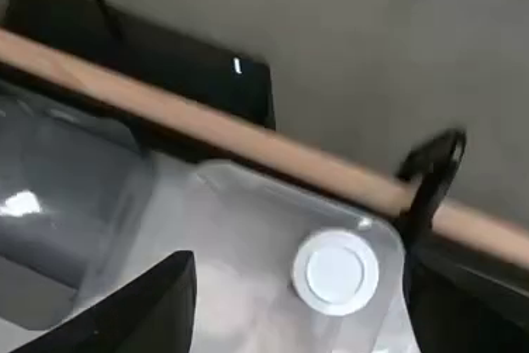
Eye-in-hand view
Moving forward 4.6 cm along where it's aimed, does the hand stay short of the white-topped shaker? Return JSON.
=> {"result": true}
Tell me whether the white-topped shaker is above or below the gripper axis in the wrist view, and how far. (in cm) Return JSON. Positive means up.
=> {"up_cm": -6.7}
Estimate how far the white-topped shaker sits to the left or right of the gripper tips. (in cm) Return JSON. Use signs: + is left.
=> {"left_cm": -2.7}
